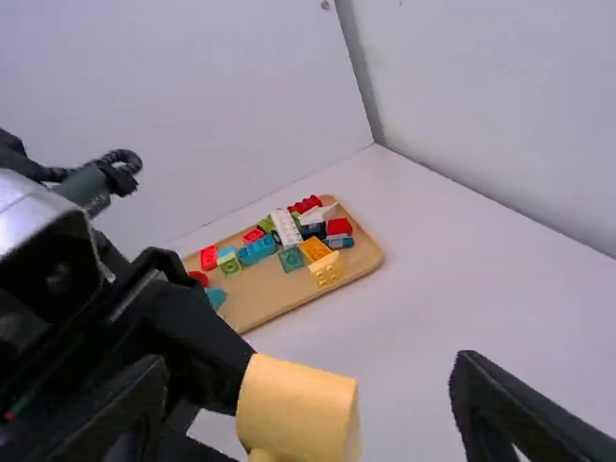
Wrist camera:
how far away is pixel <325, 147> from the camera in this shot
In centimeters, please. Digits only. 86.1
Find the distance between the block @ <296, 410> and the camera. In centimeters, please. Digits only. 10.0
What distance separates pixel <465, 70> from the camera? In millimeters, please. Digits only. 529
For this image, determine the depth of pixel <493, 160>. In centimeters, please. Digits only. 56.1
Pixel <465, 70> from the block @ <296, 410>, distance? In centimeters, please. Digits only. 55.9
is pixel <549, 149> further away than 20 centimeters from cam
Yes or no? yes
